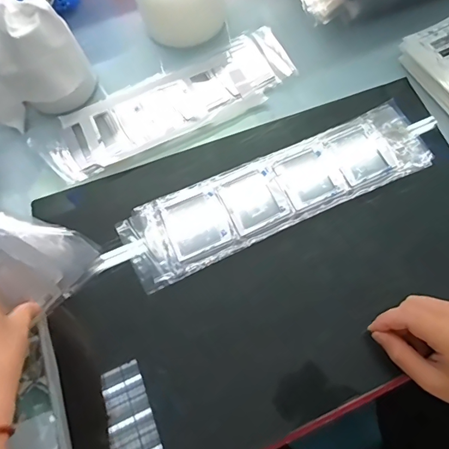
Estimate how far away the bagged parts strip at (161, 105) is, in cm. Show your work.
Endpoints: (45, 161), (288, 55)
Physical span ~ 31.7 cm
Span in pixels = sqrt((288 - 45)**2 + (161 - 55)**2) = 265 px
Focal length ~ 430 px
Distance = focal length * physical span / span in pixels = 430 * 31.7 / 265 = 51.4 cm
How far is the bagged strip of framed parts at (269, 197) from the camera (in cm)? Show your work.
Endpoints: (112, 265), (430, 120)
Physical span ~ 38.0 cm
Span in pixels = sqrt((430 - 112)**2 + (265 - 120)**2) = 349 px
Distance = focal length * physical span / span in pixels = 430 * 38.0 / 349 = 46.8 cm
